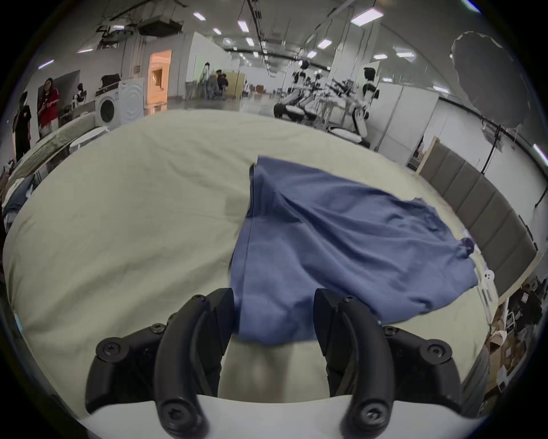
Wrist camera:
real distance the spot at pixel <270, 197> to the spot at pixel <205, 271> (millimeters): 118
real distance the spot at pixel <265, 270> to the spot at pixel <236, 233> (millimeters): 56
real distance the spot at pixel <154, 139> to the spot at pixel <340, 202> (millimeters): 499
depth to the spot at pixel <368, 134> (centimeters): 315.6
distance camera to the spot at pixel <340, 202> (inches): 9.8
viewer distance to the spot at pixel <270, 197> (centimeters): 20.4
